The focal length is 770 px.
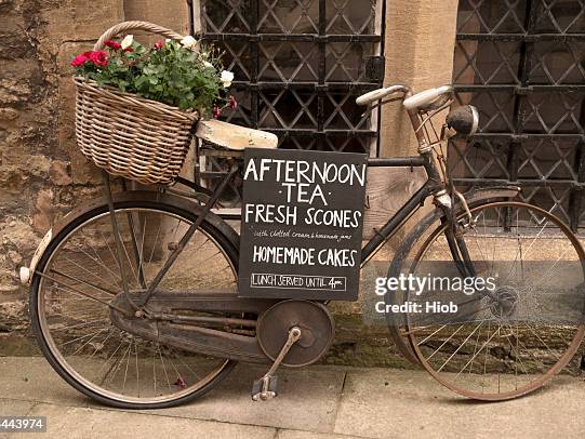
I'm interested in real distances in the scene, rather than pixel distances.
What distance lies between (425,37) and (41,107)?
1.71 metres

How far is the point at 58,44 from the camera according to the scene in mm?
3254

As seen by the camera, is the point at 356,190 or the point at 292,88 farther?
the point at 292,88

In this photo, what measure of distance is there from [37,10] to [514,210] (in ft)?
7.88

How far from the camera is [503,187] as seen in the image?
323 centimetres

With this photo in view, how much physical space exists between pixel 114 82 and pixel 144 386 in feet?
4.81

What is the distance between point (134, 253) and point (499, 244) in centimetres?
173

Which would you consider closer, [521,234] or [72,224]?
[72,224]

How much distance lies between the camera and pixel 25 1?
10.6 feet

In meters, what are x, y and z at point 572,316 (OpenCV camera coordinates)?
(1.27, 0.44, 3.47)

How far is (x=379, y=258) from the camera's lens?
3731 mm

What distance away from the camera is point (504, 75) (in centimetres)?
365

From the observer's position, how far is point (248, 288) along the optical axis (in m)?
3.15

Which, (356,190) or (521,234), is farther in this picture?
(521,234)

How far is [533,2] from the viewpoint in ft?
11.5

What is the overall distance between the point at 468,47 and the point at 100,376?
2310 millimetres

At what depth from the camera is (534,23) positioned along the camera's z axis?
139 inches

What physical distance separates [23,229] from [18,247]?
0.08 m

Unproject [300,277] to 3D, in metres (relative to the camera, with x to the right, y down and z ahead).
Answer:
(0.03, 0.24, 3.16)

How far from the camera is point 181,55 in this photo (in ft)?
9.20

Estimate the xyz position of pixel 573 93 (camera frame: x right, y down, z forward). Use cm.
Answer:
(134, -60, 363)
